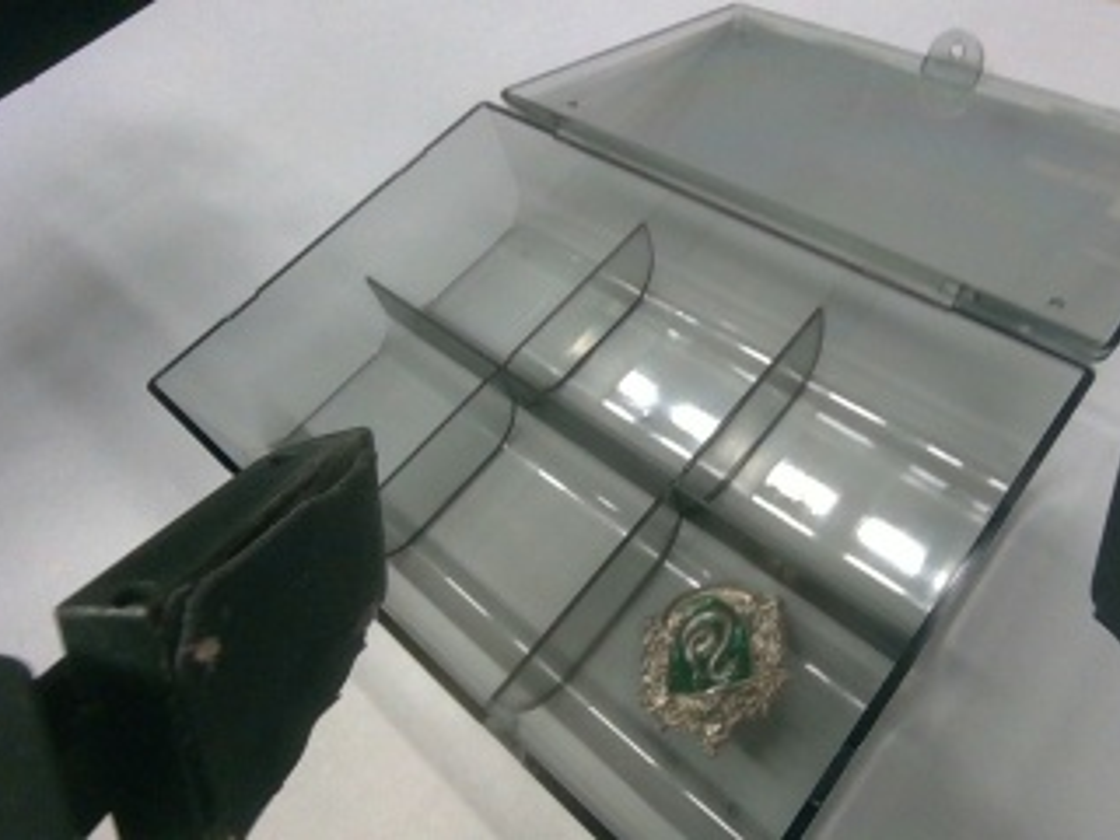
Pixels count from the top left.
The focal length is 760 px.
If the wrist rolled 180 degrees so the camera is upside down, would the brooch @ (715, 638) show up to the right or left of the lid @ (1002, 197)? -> Right.
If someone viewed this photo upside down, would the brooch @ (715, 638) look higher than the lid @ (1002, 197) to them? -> Yes.
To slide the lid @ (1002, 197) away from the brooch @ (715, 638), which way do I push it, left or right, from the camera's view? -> Right.
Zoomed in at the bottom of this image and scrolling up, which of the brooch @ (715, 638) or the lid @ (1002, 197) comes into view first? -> The brooch.
